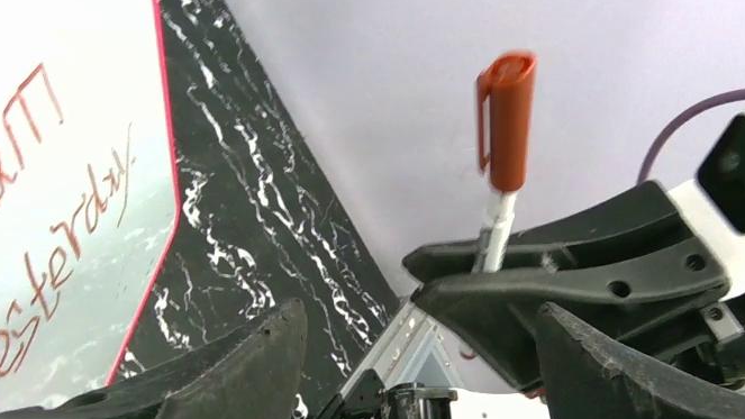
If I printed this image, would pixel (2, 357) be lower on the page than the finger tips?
Yes

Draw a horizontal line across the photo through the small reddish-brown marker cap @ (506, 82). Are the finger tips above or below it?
Below

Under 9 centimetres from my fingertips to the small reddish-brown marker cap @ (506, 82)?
Yes

